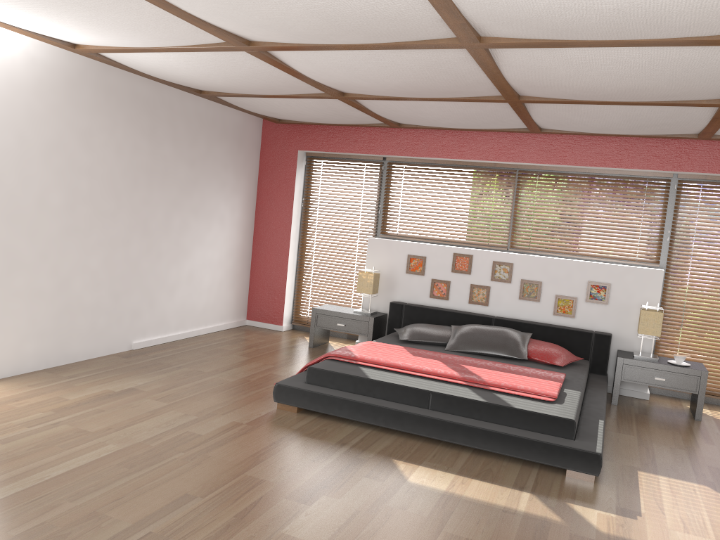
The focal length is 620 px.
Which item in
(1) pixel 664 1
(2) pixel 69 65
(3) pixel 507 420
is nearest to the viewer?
(1) pixel 664 1

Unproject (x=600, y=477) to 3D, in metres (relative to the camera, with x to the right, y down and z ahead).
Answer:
(1.44, 1.25, 3.74)

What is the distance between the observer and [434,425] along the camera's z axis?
3971 mm

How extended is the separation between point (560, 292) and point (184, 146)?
3.89 m

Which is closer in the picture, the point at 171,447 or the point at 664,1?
the point at 664,1

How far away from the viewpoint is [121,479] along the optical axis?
3096 millimetres

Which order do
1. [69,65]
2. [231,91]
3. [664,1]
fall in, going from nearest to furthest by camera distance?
[664,1] → [69,65] → [231,91]

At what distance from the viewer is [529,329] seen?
5.94 m

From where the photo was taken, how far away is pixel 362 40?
11.1 ft

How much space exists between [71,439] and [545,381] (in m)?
3.14

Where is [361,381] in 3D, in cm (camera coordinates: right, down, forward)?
(1, 77, 432)

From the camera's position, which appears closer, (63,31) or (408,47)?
(408,47)

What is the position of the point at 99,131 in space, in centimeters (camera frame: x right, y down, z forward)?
(-212, -113, 506)

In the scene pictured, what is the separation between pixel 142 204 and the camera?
18.4 feet

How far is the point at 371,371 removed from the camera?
451cm

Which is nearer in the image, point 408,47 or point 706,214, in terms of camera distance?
point 408,47

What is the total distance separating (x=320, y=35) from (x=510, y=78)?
4.29 feet

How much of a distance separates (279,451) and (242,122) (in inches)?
169

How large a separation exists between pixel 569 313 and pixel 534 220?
3.35ft

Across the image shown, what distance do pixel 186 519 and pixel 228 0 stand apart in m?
2.34

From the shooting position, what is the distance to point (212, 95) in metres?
5.60

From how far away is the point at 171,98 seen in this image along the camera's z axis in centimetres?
581

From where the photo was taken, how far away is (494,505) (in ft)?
10.6
